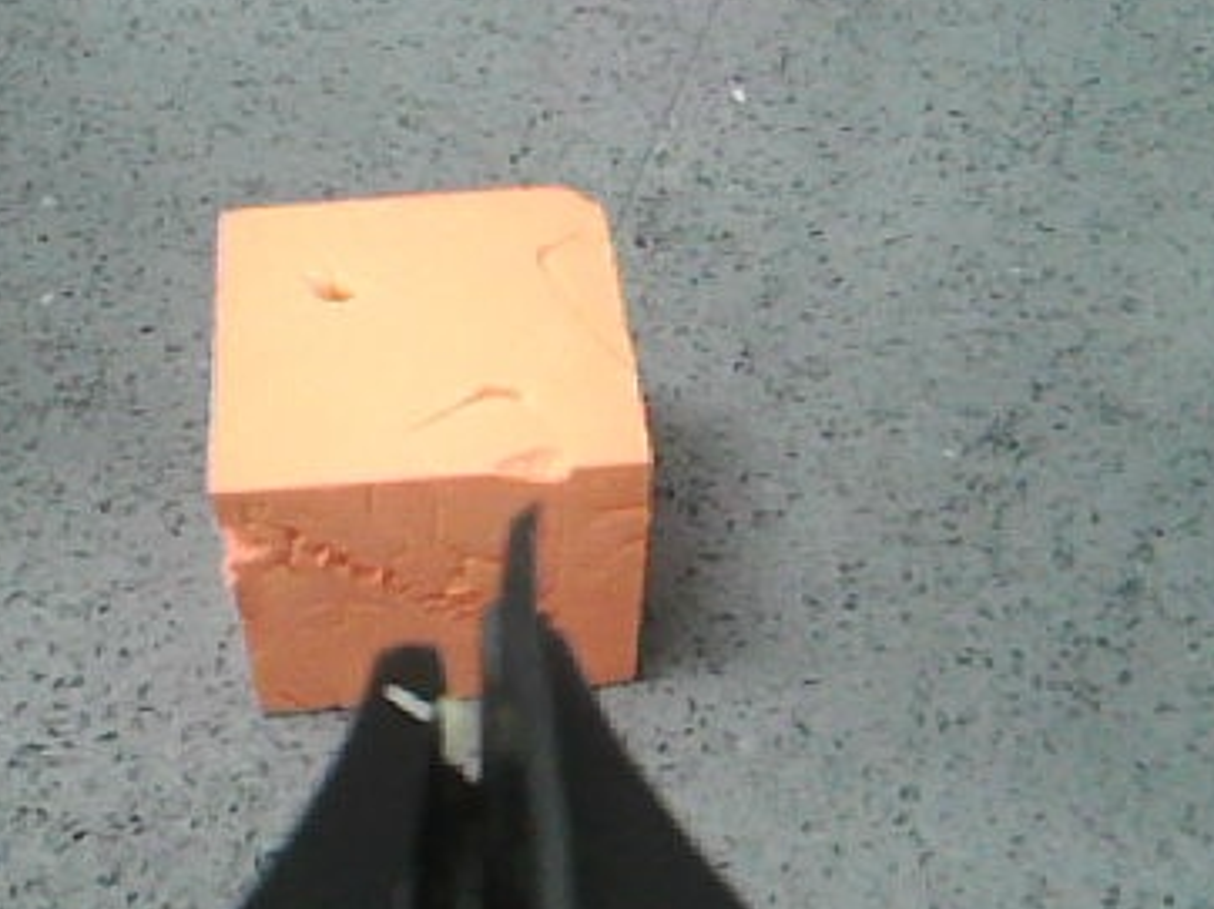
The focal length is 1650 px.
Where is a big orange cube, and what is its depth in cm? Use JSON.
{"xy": [424, 360], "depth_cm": 24.5}
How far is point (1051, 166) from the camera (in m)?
0.359
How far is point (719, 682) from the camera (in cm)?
27.3
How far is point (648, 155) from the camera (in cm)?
36.6
